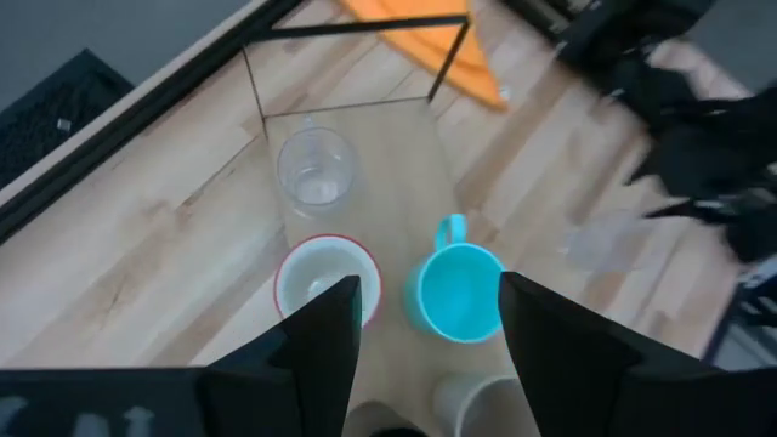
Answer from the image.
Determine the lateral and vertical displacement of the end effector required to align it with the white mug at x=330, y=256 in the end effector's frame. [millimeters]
left: 60 mm, then down: 79 mm

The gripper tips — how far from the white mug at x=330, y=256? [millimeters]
217 mm

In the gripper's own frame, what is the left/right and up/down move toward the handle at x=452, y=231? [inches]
right: 2 in, then down: 3 in

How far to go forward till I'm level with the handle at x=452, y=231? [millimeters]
247 mm

